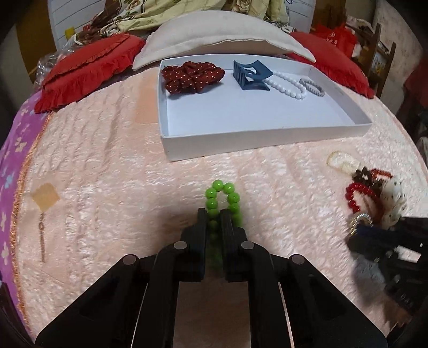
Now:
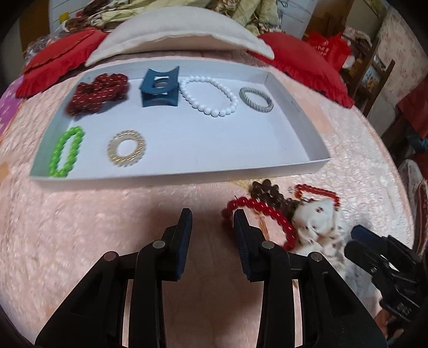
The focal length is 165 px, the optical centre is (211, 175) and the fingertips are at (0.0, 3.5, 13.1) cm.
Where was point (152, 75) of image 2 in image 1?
[240, 66]
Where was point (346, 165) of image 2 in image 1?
[388, 150]
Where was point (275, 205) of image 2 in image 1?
[369, 185]
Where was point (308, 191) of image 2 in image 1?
[378, 174]
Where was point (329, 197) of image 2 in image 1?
[387, 177]
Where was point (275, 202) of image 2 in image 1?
[370, 183]
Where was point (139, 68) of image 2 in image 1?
[215, 61]
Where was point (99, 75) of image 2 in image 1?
[185, 62]
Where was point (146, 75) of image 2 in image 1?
[234, 65]
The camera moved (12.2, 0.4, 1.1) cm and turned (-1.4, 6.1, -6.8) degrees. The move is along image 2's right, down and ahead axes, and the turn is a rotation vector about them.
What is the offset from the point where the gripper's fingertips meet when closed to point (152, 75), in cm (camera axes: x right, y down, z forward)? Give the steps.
Same point in image 1: (240, 66)
Lens distortion: too large to triangulate
Depth by eye ≈ 18.6 cm
Right of the camera ≈ -8.1 cm
Down from the camera ≈ -13.7 cm
From the fingertips = (right, down, depth) - fingertips = (-8.1, -13.7, 18.6) - (0.0, 3.5, 13.1) = (-8.1, -17.2, 5.5) cm
If I closed now, would that point be between the fingertips? no
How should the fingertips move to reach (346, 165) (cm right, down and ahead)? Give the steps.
Same point in image 1: (388, 150)
Lens distortion: too large to triangulate
Depth by eye ≈ 21.3 cm
Right of the camera ≈ 23.3 cm
Down from the camera ≈ -1.7 cm
From the fingertips = (right, down, depth) - fingertips = (23.3, -1.7, 21.3) - (0.0, 3.5, 13.1) = (23.3, -5.2, 8.2) cm
If I closed now, would that point be between the fingertips? no
